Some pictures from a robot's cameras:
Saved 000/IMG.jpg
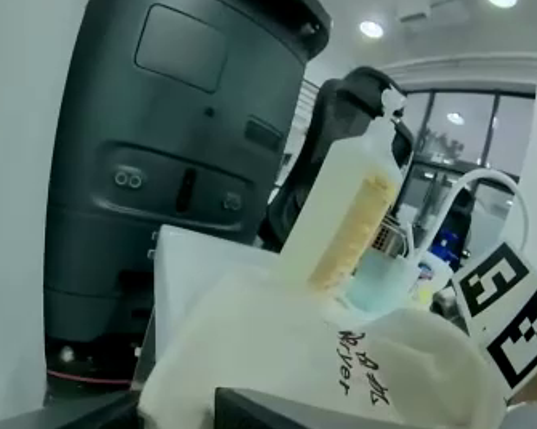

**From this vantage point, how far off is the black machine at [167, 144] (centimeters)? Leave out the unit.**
41.0

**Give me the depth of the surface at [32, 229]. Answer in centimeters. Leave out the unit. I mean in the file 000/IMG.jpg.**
22.9

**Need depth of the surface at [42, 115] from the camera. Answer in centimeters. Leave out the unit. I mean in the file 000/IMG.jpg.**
20.8

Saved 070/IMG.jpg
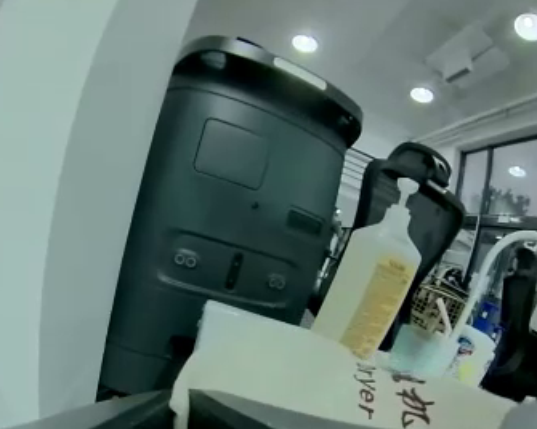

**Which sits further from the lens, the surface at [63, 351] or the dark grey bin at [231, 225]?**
dark grey bin at [231, 225]

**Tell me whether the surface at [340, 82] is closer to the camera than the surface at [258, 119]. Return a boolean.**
False

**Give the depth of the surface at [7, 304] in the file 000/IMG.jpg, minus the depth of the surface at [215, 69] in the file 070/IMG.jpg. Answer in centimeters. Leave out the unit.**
-34.8

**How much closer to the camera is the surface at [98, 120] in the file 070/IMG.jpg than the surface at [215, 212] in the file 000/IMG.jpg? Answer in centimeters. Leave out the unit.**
29.1

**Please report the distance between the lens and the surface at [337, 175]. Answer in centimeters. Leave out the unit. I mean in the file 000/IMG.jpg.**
32.3

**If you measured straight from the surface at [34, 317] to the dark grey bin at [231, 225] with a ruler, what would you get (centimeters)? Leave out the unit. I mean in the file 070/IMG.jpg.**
41.3

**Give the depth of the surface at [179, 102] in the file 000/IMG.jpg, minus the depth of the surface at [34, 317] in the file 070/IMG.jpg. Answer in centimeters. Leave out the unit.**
24.1

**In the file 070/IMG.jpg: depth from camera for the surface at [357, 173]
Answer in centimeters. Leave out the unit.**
597.7

